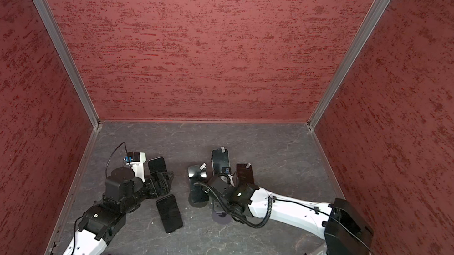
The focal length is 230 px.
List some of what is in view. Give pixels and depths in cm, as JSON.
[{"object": "black phone", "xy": [155, 165], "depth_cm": 91.2}, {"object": "dark round centre stand", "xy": [199, 205], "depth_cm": 92.4}]
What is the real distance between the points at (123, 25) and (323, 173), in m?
1.063
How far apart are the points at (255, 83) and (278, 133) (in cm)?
30.6
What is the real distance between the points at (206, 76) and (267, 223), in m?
0.727
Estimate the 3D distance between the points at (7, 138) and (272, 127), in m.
1.126
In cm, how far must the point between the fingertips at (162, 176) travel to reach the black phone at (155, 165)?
16.8
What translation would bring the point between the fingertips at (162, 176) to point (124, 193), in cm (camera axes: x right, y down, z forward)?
-6.5, 1.5, -19.4
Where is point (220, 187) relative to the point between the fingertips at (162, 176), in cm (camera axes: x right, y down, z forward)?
18.3, 1.8, -9.1
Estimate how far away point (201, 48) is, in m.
0.933
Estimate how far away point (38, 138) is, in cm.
81.8
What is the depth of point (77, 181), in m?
1.050
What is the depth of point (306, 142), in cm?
115.5
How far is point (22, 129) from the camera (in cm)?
73.8
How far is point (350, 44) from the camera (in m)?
0.930
